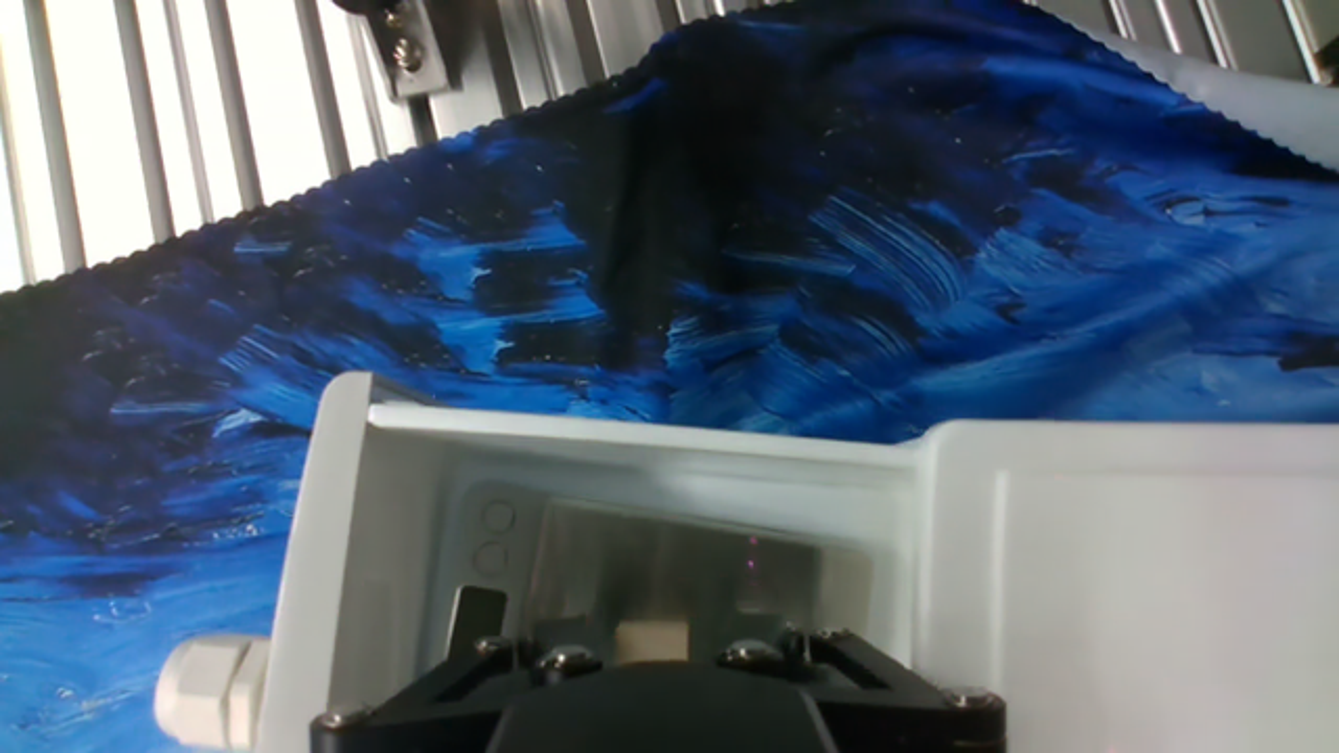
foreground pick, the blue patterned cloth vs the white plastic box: The white plastic box.
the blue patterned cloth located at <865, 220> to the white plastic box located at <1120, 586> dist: 0.240 m.
